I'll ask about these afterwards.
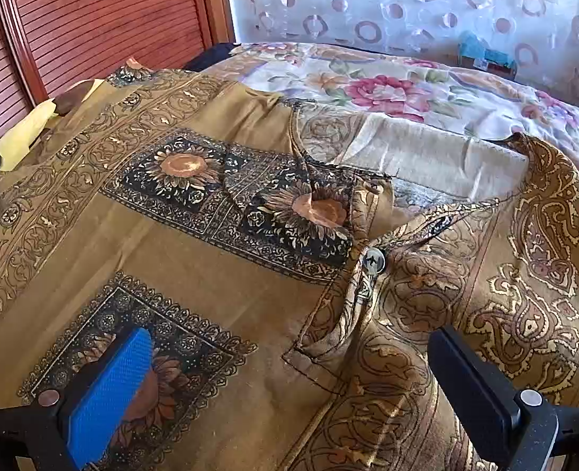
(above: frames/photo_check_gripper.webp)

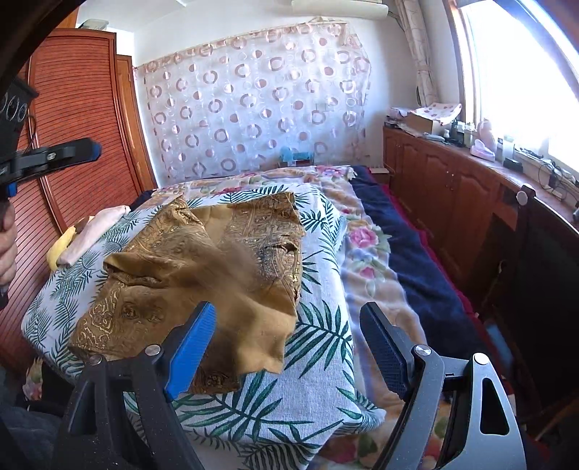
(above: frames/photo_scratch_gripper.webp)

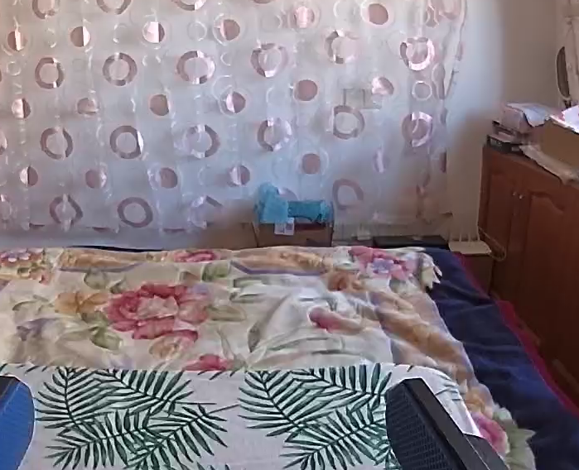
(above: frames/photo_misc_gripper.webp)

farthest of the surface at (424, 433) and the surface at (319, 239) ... the surface at (319, 239)
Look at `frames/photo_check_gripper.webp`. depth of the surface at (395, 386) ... 10.8cm
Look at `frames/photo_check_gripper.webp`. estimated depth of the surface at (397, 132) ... 22.6cm
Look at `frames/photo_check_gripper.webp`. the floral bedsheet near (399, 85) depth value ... 86.3cm
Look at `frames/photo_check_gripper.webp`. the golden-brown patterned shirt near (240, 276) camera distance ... 15.8cm
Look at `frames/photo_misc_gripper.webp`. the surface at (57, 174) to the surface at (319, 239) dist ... 115.2cm
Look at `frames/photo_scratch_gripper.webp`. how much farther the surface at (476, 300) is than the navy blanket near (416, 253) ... 16.7cm
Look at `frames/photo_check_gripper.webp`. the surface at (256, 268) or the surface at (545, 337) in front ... the surface at (545, 337)
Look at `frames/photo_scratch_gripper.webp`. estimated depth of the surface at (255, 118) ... 183.0cm
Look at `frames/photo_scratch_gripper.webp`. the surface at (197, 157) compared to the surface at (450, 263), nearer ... the surface at (450, 263)
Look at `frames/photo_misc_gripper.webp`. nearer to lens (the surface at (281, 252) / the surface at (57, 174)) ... the surface at (281, 252)
